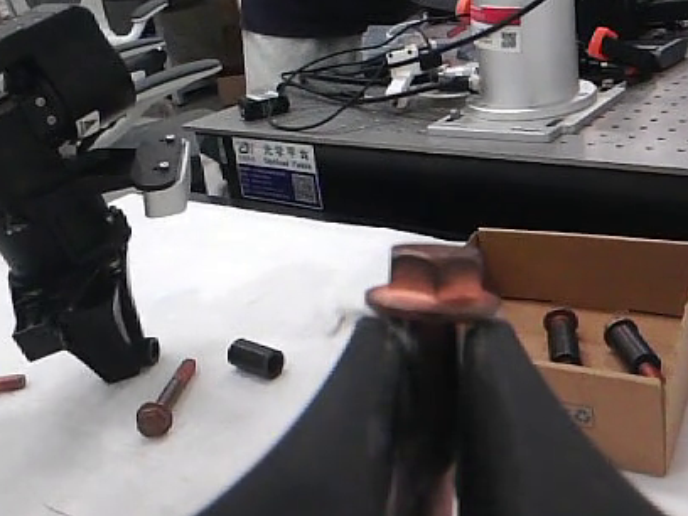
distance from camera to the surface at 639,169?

Seen from the camera, the surface at 639,169 lies at a depth of 58.5 centimetres.

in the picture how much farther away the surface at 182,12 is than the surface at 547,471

The surface at 182,12 is more remote from the camera than the surface at 547,471 by 362.7 centimetres.

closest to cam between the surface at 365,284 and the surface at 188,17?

Weighing the surface at 365,284 against the surface at 188,17 for camera distance, the nearer is the surface at 365,284.

